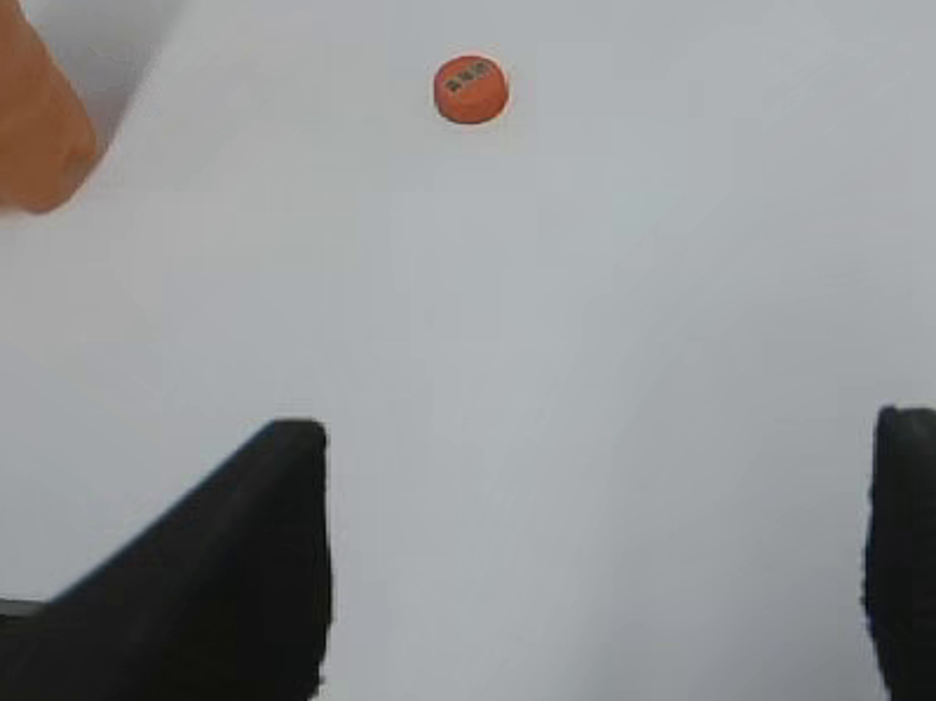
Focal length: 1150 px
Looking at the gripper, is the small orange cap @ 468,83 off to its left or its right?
left
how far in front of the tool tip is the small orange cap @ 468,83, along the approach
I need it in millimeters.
345
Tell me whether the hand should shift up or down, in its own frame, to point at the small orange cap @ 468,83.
down
